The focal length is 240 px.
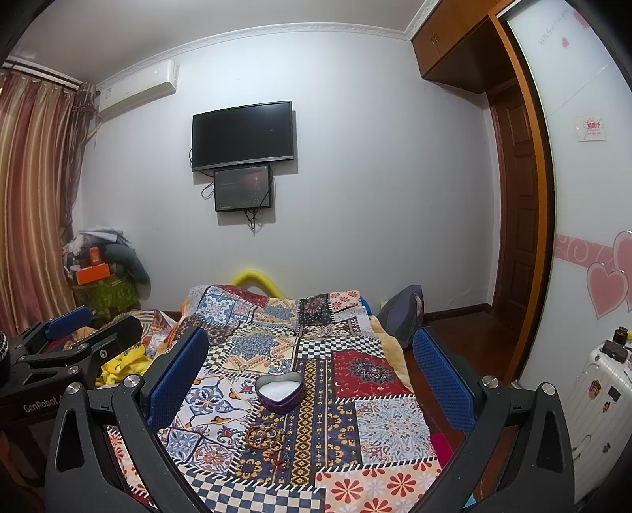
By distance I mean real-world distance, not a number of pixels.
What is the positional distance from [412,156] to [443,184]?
1.083 ft

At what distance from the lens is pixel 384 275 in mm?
1753

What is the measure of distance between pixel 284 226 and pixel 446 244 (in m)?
1.263

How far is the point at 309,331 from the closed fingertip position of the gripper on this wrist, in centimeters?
78.3

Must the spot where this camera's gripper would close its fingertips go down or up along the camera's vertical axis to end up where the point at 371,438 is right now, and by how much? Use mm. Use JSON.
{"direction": "down", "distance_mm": 241}

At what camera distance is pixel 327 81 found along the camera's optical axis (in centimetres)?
144.4

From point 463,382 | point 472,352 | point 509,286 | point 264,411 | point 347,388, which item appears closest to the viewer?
point 463,382

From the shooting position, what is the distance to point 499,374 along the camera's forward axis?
41.75 inches

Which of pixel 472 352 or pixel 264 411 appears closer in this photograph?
pixel 264 411

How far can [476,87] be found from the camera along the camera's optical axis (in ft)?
4.340

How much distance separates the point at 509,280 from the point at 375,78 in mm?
1935

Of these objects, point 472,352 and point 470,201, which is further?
point 470,201

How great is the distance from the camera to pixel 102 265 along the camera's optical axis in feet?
4.136

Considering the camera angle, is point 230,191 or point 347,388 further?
point 230,191

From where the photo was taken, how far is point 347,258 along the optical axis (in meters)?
1.719

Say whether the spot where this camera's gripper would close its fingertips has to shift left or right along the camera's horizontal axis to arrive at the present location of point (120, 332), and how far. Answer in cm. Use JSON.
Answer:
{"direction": "left", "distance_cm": 11.5}

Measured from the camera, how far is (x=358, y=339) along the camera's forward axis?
0.690 m

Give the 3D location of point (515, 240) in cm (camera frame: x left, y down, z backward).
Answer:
(-164.5, -16.2, -141.3)

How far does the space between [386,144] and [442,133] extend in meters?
0.524

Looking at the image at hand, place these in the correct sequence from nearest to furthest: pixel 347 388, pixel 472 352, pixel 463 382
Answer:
1. pixel 463 382
2. pixel 347 388
3. pixel 472 352

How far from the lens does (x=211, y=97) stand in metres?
1.444

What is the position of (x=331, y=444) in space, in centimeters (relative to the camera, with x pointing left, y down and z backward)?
(-3.7, 28.4, -29.8)

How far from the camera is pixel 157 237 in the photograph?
164.8 cm

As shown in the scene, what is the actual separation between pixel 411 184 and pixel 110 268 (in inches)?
90.35

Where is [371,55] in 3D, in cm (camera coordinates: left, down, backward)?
(-50.8, -164.0, -138.5)

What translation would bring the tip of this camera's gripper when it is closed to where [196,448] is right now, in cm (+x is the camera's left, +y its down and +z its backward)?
(17.8, 26.0, -14.2)

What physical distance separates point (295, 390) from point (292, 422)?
0.211ft
